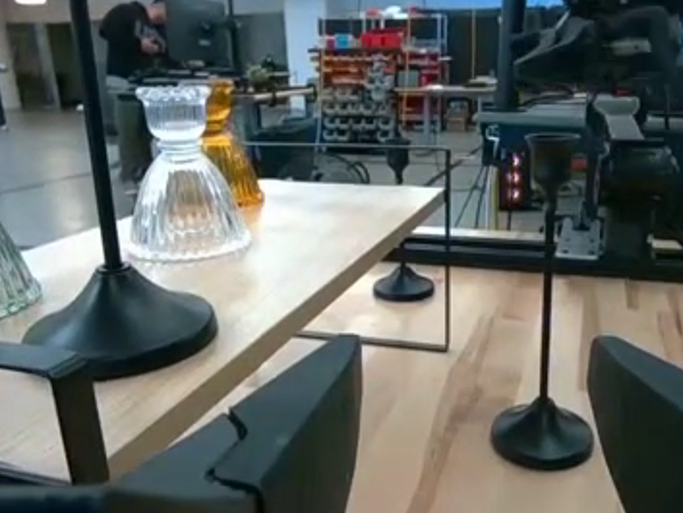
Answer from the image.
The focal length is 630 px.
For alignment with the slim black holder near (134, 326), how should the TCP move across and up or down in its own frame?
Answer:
left by 12.1 centimetres, then down by 5.4 centimetres
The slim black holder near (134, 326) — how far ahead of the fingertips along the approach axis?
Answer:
11.9 centimetres
